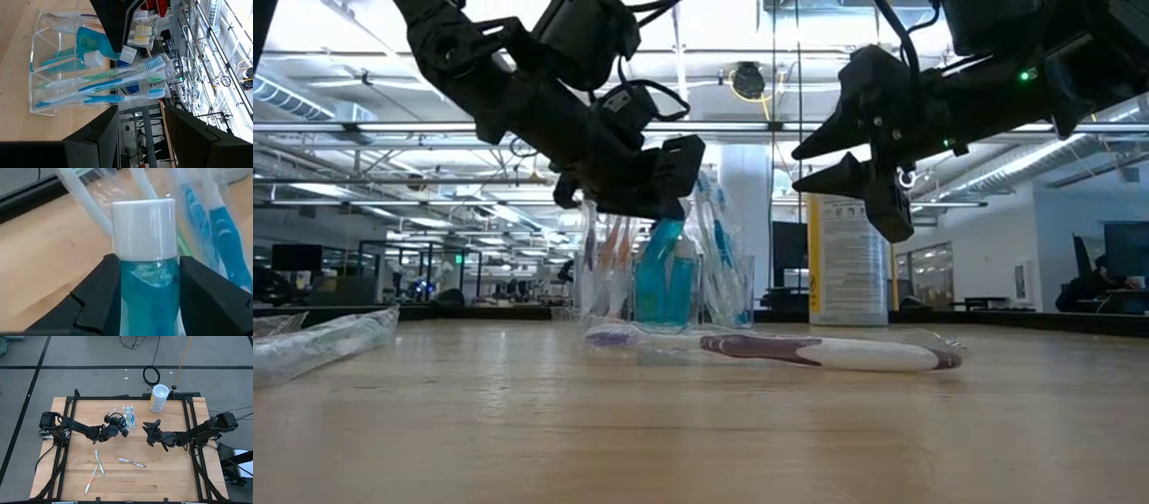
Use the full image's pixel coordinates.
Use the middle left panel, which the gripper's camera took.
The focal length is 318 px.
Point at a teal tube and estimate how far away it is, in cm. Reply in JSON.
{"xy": [148, 297], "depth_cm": 9.9}
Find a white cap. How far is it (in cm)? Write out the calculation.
Position in the image: (145, 231)
Edge pixels: (143, 199), (145, 261)
Apparent span = √((145 − 143)² + (261 − 199)²) = 62 px
Physical span ≈ 1.9 cm
Depth = focal length × physical span / apparent span = 318 × 1.9 / 62 = 9.7 cm
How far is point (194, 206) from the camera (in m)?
0.138
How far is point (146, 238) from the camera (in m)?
0.101
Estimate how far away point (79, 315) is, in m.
0.066
